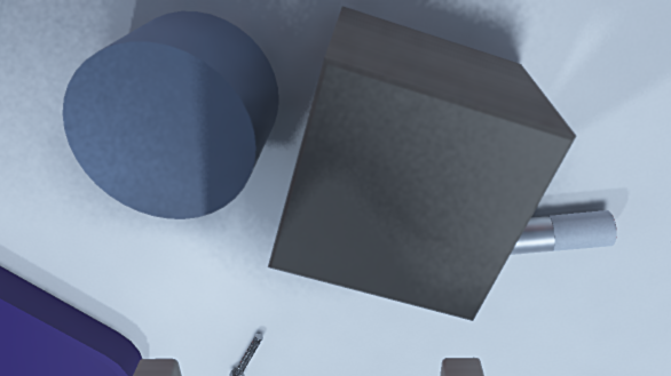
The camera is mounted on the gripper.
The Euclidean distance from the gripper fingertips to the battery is 8.1 centimeters.
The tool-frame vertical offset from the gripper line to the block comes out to 5.4 centimeters up.
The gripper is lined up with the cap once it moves 2.8 centimeters left and 5.7 centimeters up.
